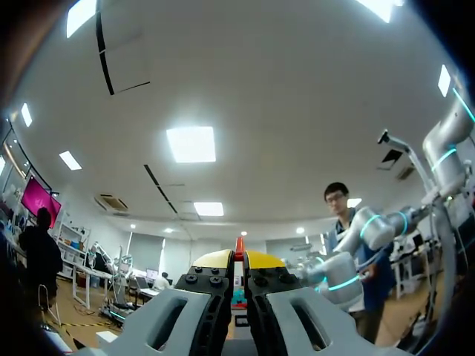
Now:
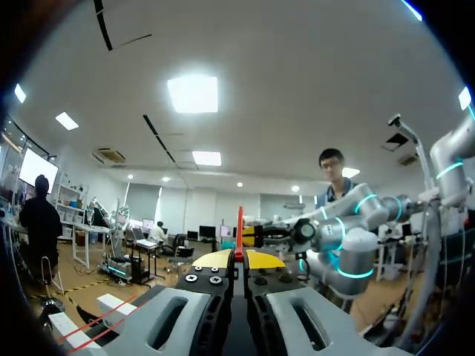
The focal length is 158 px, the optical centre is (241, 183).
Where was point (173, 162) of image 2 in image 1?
[175, 213]
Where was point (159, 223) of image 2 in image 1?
[163, 274]
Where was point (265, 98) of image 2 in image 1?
[260, 143]
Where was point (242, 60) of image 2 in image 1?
[234, 108]
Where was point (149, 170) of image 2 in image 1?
[151, 220]
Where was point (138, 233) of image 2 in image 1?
[142, 282]
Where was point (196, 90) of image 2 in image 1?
[193, 140]
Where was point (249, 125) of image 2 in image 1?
[247, 173]
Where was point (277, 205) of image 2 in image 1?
[283, 249]
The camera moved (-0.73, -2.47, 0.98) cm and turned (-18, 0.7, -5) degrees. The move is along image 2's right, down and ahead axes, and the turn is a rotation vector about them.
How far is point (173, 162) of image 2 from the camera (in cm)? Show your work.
In image 1: (175, 213)
Lens distortion: too large to triangulate
Depth by eye ≈ 362.9 cm
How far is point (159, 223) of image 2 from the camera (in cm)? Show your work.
In image 1: (163, 274)
Lens distortion: too large to triangulate
Depth by eye ≈ 456.5 cm
